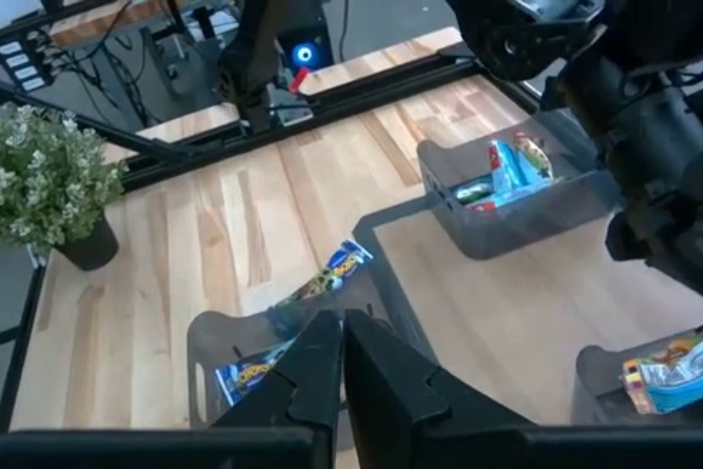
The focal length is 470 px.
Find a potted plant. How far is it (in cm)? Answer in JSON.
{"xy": [32, 180], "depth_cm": 49.3}
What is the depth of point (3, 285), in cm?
200.2
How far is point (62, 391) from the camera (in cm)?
51.5
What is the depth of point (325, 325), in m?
0.095
